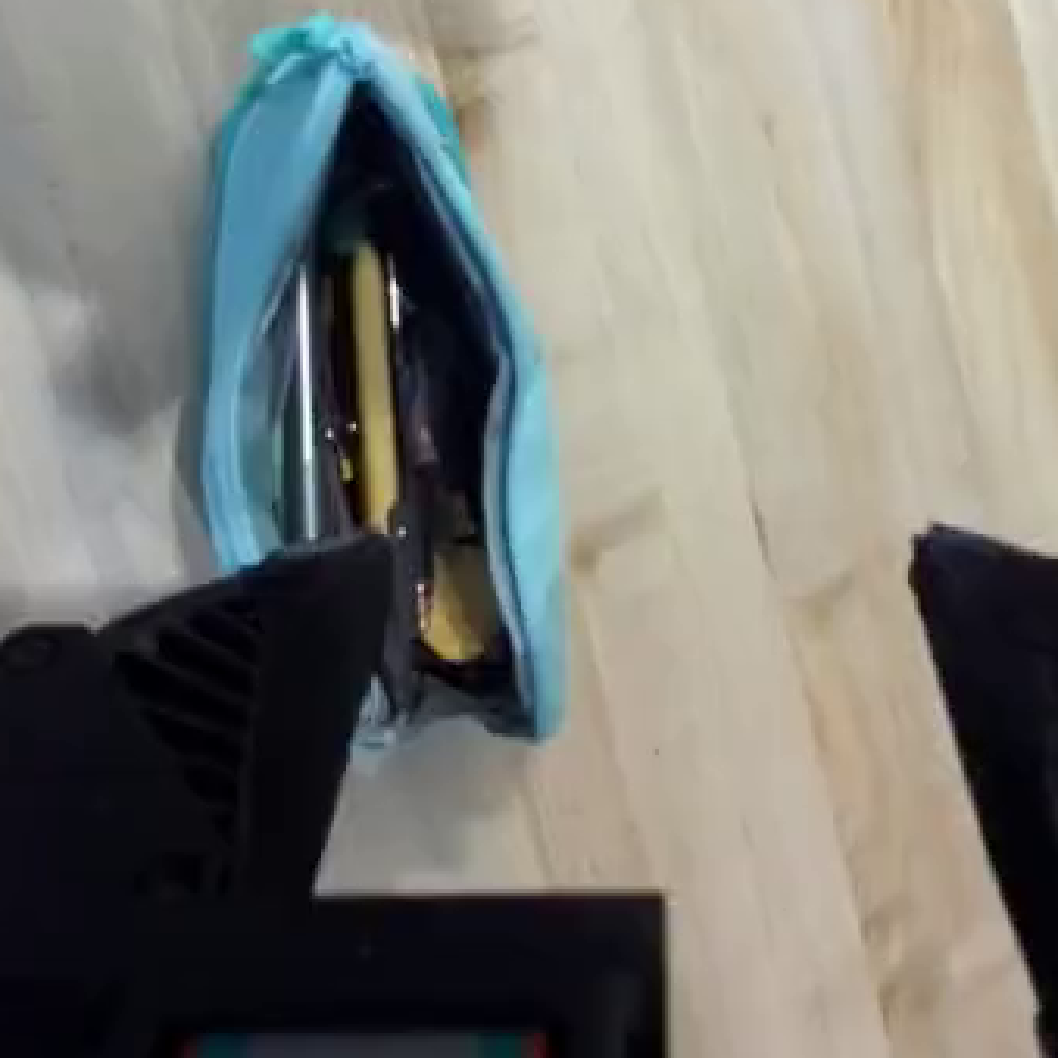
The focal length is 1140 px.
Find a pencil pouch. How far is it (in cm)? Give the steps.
Location: (372, 429)
Endpoints: (360, 27), (390, 741)
Span in pixels = sqrt((390 - 360)^2 + (741 - 27)^2) = 715 px
True span: about 21.0 cm
Depth = focal length * true span / span in pixels = 1140 * 21.0 / 715 = 33.5 cm
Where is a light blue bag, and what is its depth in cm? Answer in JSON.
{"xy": [332, 76], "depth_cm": 31.2}
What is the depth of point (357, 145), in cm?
35.6
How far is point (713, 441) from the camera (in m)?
0.48
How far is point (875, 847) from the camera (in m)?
0.52
